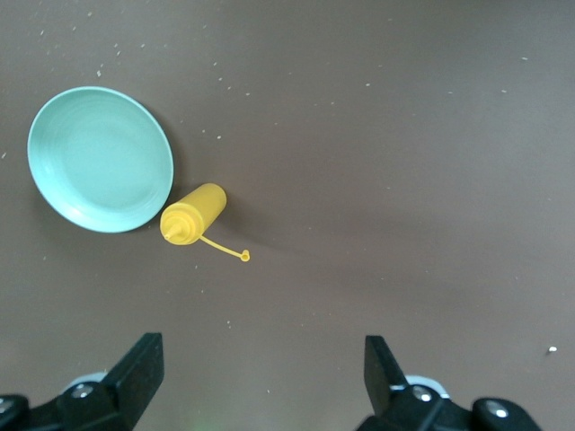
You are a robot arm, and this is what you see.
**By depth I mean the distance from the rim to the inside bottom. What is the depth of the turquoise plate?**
21 millimeters

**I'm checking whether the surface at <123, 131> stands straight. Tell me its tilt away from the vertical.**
85 degrees

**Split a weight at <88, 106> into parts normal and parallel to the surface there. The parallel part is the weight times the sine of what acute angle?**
23 degrees

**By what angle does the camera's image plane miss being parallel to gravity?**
74 degrees

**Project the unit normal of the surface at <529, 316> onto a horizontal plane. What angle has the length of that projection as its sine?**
0 degrees

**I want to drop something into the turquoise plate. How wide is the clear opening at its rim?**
187 millimeters

